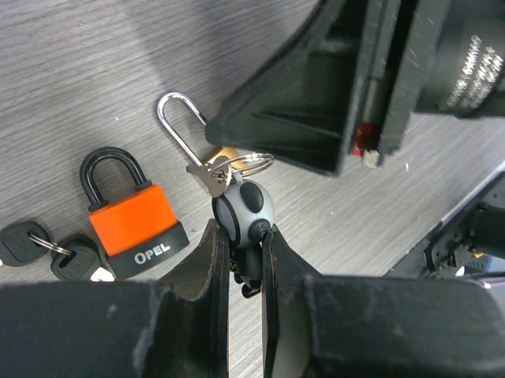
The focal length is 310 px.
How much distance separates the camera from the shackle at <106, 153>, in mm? About 169 millimetres.
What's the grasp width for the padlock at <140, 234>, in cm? Roughly 4.1 centimetres.
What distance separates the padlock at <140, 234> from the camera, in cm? Somewhere near 17.4 centimetres.
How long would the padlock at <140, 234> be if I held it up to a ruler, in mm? My estimate is 72 millimetres.
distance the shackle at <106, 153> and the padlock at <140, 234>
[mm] ~49 millimetres
